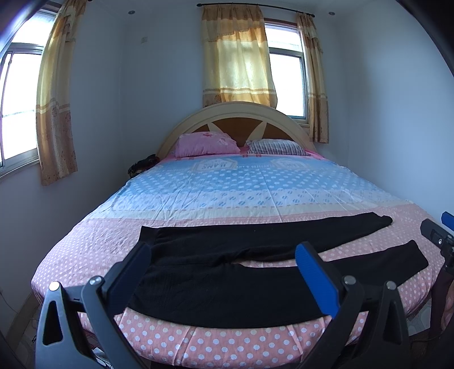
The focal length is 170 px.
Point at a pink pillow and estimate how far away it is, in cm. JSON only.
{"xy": [196, 144], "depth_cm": 154.4}
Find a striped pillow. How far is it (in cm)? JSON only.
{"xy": [270, 146], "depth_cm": 164.4}
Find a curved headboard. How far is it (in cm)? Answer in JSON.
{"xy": [243, 121], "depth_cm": 184.4}
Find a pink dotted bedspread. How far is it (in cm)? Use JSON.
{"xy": [98, 242], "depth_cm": 43.6}
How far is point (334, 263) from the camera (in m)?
0.319
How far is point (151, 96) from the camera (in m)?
1.778
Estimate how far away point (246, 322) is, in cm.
23.7
